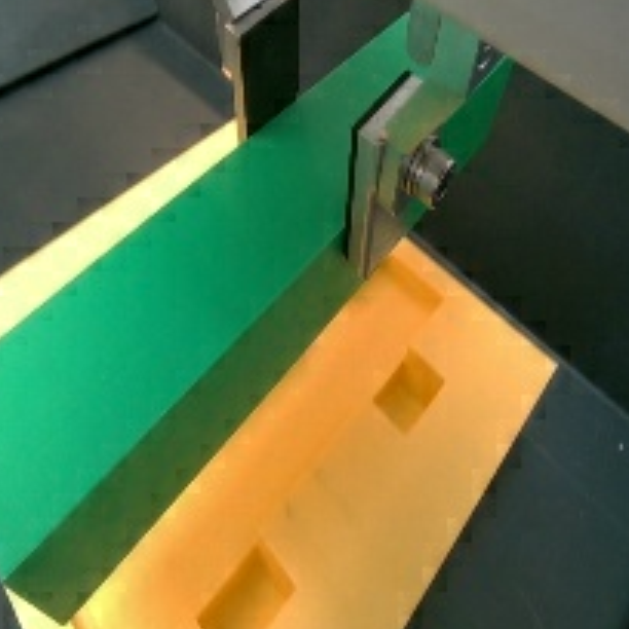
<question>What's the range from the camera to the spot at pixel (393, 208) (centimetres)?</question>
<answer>11.3</answer>
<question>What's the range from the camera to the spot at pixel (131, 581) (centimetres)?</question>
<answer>19.0</answer>
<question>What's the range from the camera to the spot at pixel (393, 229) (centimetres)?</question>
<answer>13.1</answer>
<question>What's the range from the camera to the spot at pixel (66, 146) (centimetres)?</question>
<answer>38.7</answer>
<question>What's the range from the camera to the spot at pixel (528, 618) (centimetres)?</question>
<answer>23.8</answer>
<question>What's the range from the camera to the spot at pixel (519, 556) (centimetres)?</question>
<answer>25.2</answer>
